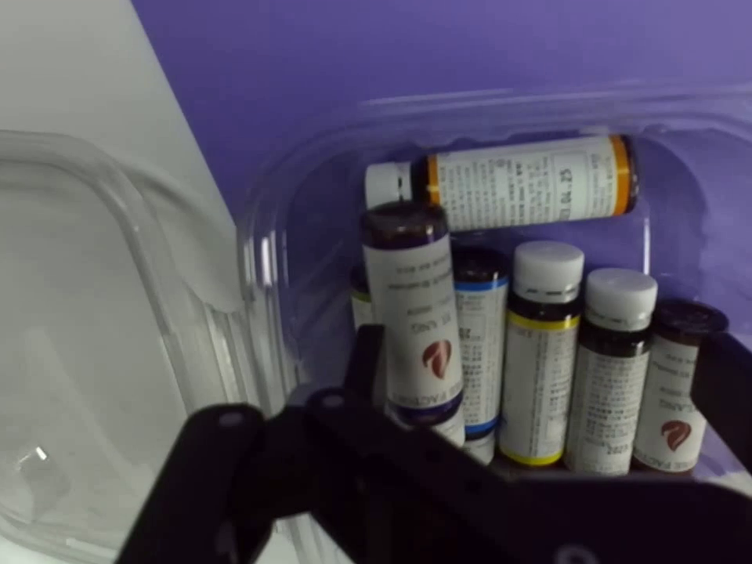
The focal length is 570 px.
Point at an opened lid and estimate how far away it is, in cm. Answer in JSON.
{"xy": [48, 313], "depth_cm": 21.3}
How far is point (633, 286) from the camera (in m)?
0.179
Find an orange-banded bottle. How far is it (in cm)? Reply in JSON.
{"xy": [530, 185], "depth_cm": 15.8}
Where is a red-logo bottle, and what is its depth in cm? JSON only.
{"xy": [412, 313], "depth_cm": 15.1}
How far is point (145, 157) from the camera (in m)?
0.188
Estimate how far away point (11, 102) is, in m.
0.183
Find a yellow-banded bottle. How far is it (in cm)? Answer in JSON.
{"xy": [543, 383], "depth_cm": 18.5}
